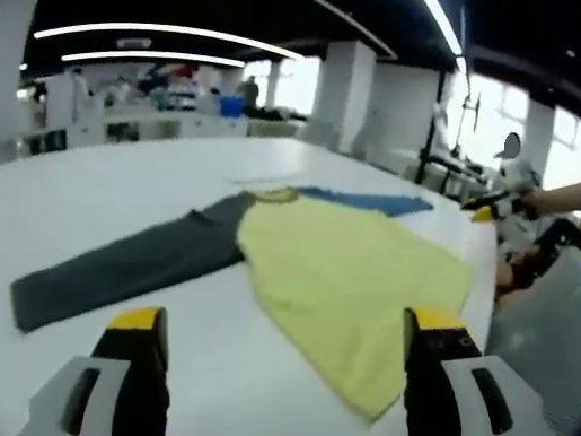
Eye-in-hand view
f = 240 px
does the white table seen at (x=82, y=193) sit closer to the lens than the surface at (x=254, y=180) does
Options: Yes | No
Yes

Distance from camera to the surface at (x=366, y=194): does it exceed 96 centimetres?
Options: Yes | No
No

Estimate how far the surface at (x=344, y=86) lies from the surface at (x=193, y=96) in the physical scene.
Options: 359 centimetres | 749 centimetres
359 centimetres

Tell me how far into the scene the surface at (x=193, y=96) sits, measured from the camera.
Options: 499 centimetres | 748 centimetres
499 centimetres

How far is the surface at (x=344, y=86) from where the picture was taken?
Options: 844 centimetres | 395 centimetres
395 centimetres

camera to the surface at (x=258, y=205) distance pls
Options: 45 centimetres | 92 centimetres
45 centimetres

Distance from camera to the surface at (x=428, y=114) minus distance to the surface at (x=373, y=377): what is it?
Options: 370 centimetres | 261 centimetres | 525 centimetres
370 centimetres

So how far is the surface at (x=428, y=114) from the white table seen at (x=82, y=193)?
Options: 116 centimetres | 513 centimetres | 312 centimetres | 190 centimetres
513 centimetres

